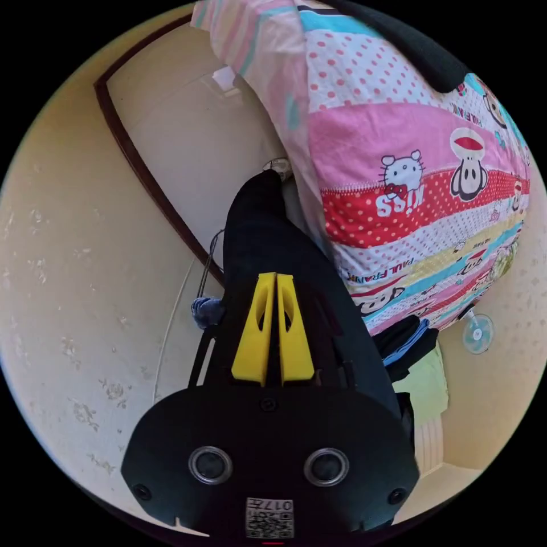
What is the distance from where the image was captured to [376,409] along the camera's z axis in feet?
0.13

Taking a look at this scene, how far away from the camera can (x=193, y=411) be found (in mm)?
40

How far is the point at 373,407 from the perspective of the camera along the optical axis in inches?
1.63

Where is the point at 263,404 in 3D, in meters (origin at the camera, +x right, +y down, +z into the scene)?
(-0.005, 0.044, 0.047)

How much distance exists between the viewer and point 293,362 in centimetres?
6.6

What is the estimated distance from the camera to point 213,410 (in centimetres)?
4.2

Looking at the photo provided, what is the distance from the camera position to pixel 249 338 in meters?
0.08

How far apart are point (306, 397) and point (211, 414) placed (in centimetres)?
3.4

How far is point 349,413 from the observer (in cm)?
4.1

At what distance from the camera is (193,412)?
0.04 meters

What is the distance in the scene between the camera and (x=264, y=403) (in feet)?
0.15

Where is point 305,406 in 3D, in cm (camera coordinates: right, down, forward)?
(1.0, 4.4, 4.5)

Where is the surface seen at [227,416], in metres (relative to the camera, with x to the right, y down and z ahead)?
(-0.017, 0.046, 0.041)

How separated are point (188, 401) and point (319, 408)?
0.05 metres
